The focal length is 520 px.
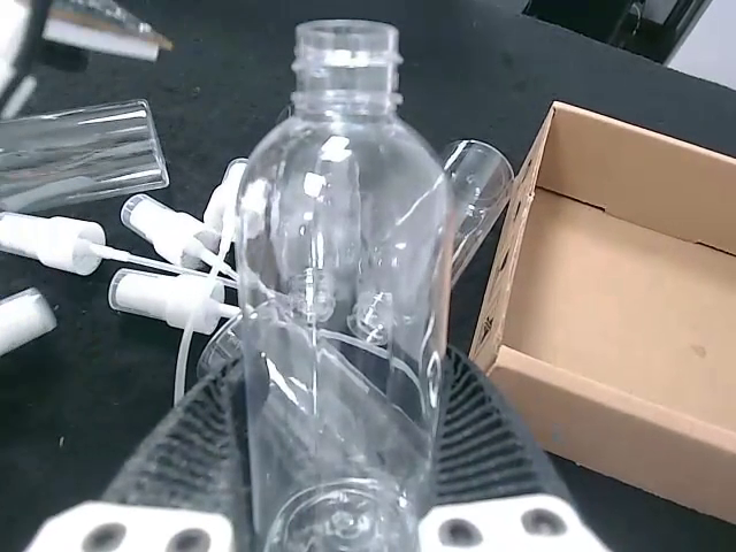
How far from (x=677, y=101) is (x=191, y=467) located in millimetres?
449

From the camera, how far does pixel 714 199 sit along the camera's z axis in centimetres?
30.8

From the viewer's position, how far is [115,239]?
26.2 cm

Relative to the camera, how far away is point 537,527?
98mm

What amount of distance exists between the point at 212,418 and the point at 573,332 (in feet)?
0.710

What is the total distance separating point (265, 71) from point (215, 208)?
161 mm

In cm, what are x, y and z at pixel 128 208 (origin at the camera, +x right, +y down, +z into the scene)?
(-11.4, -3.0, 25.6)

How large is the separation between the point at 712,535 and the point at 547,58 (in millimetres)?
354

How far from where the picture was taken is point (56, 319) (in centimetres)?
23.0

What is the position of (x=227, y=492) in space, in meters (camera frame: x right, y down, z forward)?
(-0.029, 0.048, 0.114)

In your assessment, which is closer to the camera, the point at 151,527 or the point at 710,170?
the point at 151,527

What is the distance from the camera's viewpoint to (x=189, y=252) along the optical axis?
241 mm

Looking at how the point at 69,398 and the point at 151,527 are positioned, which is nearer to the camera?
the point at 151,527

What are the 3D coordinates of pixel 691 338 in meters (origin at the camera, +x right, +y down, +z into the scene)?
(0.182, 0.038, 0.289)

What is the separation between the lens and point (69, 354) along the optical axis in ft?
0.725

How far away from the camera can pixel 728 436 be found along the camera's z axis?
178mm

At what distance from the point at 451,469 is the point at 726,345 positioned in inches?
9.85

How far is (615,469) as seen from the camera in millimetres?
222

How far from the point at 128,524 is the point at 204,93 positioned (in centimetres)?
30.5

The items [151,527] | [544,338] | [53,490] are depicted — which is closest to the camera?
[151,527]

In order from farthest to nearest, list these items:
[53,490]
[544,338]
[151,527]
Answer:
[544,338], [53,490], [151,527]

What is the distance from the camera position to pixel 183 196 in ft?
0.955

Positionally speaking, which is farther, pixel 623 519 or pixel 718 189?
pixel 718 189
